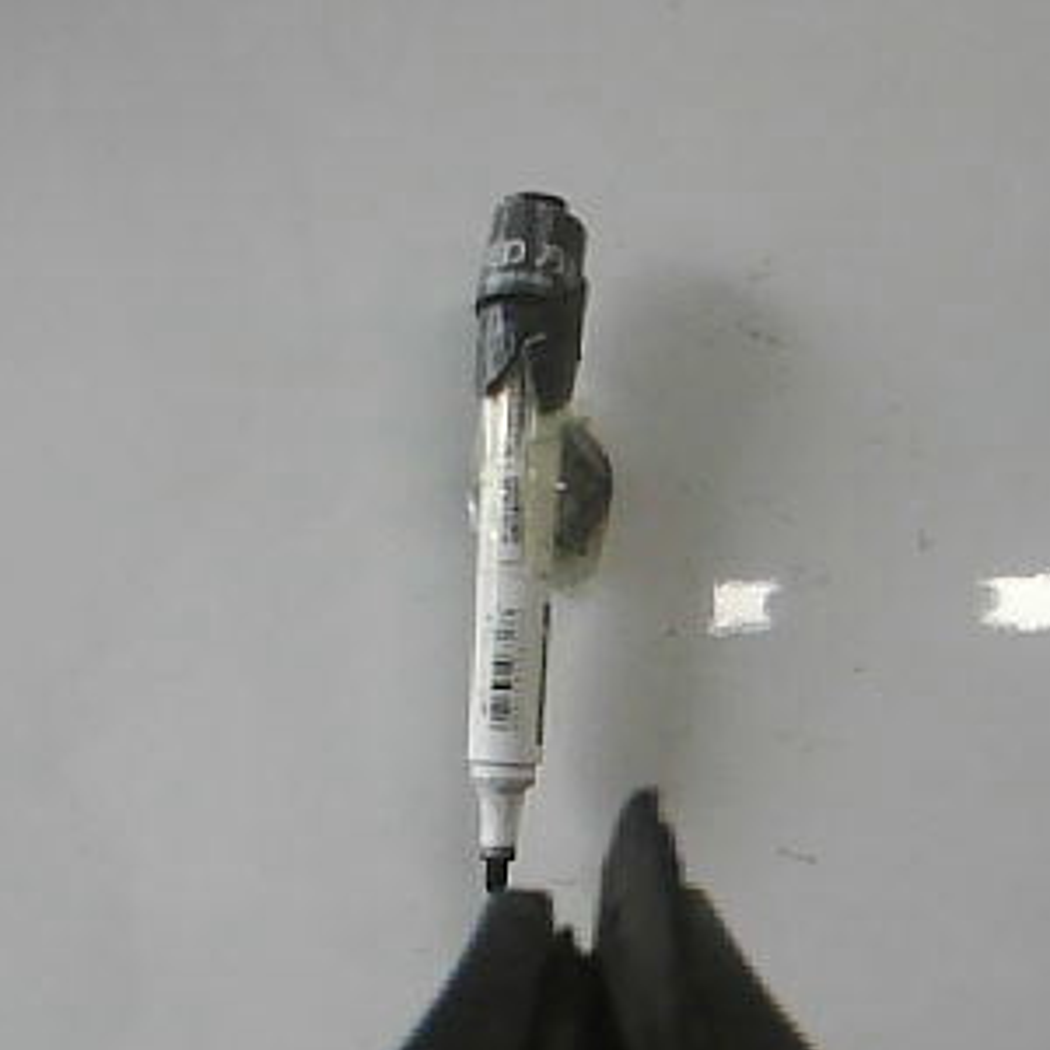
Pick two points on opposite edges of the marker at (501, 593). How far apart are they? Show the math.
Actual size ~ 12.3 cm
Opposite edges: (479, 826), (541, 192)
Apparent size = sqrt((541 - 479)**2 + (826 - 192)**2) = 637 px
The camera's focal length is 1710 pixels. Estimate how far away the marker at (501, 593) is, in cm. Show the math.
Distance = focal length * actual size / apparent size = 1710 * 12.3 / 637 = 33.0 cm
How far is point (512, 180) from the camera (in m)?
0.365
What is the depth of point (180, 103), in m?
0.368
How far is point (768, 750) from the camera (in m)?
0.354
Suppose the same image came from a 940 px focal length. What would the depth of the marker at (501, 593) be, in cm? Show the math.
Distance = focal length * actual size / apparent size = 940 * 12.3 / 637 = 18.2 cm
